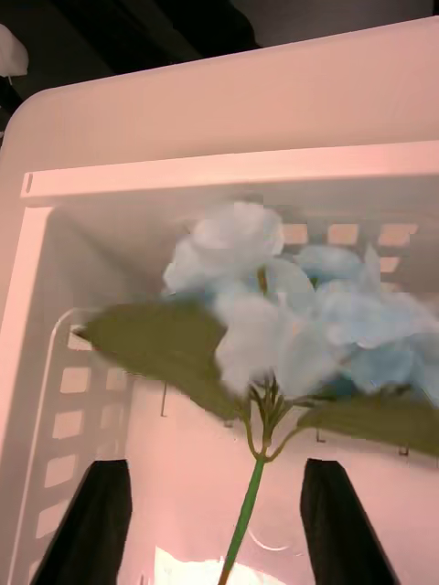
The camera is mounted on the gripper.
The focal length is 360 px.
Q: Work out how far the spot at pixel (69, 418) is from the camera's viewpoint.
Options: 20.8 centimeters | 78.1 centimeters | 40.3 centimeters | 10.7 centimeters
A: 20.8 centimeters
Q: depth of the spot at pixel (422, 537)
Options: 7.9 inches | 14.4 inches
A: 7.9 inches
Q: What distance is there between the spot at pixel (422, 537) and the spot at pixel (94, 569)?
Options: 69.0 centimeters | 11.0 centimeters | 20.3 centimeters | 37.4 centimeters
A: 20.3 centimeters
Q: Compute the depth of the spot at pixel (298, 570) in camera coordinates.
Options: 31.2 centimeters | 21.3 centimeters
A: 21.3 centimeters
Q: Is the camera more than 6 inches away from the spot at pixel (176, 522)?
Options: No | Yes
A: Yes
